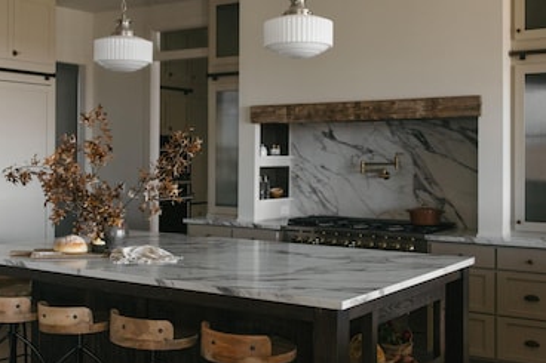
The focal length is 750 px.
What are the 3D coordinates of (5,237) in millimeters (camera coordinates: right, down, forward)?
(-2247, 473, 6214)

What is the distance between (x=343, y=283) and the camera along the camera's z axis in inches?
118

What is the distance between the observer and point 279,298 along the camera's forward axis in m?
2.80

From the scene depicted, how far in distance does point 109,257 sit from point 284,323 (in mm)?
1018

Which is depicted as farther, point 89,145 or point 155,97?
point 155,97

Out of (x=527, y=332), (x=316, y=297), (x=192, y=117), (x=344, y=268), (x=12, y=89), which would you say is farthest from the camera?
(x=192, y=117)

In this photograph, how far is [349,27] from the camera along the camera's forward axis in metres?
5.64

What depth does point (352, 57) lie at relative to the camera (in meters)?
5.62

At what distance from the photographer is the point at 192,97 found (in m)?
8.24

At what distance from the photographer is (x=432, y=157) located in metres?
5.82

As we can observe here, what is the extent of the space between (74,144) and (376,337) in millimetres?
1976

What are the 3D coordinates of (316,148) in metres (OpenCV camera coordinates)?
(0.36, -0.27, 6.36)

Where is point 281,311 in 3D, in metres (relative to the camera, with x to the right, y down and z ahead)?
(0.03, 0.49, 2.84)

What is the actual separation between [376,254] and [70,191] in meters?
1.61

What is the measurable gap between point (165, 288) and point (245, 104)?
10.3 ft

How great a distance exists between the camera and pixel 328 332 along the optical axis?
107 inches

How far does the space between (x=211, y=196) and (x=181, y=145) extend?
2576 mm

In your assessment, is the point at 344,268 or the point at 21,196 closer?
the point at 344,268

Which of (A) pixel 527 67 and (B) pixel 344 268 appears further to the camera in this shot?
(A) pixel 527 67

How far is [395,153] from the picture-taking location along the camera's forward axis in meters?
5.98

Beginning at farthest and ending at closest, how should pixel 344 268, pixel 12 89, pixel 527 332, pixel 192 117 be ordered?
pixel 192 117, pixel 12 89, pixel 527 332, pixel 344 268

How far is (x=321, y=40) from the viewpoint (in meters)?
3.54

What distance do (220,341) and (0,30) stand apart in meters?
4.23
